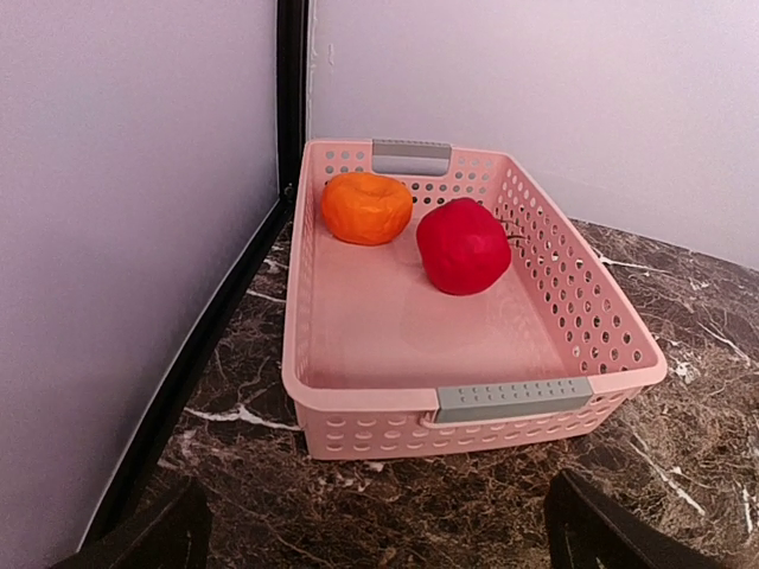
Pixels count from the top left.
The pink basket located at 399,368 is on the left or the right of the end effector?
right
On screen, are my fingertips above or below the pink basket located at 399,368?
below
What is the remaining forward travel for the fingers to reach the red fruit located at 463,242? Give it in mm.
217 mm
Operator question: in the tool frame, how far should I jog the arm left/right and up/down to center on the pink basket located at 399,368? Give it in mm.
right by 17 mm, then down by 78 mm
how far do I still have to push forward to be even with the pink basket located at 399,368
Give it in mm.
169 mm
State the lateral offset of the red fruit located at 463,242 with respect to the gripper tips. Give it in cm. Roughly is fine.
right by 6 cm
